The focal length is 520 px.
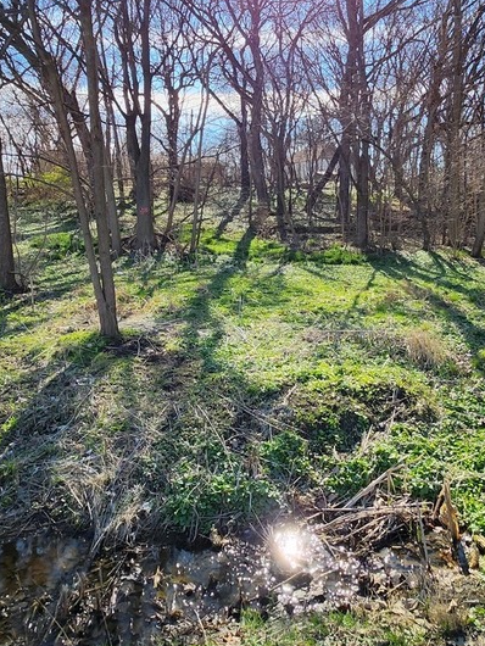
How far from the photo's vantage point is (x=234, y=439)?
4.44 m

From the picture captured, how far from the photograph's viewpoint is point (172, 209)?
42.4 ft

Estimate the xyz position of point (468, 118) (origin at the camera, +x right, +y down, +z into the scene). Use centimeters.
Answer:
(658, -598, 1401)

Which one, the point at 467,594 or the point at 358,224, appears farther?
the point at 358,224

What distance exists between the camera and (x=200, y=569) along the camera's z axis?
3.52 m

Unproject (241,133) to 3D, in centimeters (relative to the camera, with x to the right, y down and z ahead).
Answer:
(3, -822, 2135)

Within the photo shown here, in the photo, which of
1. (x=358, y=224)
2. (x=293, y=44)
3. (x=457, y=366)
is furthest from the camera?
(x=293, y=44)

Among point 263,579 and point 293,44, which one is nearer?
point 263,579

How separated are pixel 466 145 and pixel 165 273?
8.26 m

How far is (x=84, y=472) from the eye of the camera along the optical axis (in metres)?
4.18

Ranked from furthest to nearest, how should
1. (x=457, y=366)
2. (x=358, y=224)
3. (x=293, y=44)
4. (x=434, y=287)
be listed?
(x=293, y=44) → (x=358, y=224) → (x=434, y=287) → (x=457, y=366)

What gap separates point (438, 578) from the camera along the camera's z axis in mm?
3202

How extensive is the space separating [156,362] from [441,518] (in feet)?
10.9

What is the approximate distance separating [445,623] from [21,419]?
12.4 feet

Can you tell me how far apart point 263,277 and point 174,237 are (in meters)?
5.07

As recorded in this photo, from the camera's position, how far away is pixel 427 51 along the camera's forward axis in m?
13.3

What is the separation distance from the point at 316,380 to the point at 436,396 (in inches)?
44.4

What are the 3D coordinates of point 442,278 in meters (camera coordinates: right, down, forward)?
(3.85, -0.92, 9.68)

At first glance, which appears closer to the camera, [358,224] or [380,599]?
[380,599]

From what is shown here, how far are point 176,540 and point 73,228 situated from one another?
552 inches

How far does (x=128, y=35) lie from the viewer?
12.9 metres

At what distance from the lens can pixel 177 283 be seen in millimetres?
9697

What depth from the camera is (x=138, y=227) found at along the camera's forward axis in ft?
42.4
